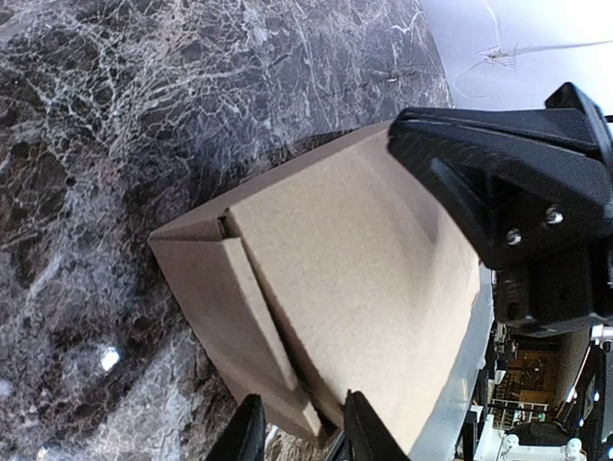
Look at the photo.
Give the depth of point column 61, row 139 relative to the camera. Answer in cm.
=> 8.5 cm
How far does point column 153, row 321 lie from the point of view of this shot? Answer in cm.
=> 11.1 cm
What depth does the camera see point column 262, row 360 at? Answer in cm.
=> 9.5 cm
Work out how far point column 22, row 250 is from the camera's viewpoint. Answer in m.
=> 0.076 m
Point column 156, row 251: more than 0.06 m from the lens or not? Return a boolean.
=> True
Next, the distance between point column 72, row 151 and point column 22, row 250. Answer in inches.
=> 1.4 in
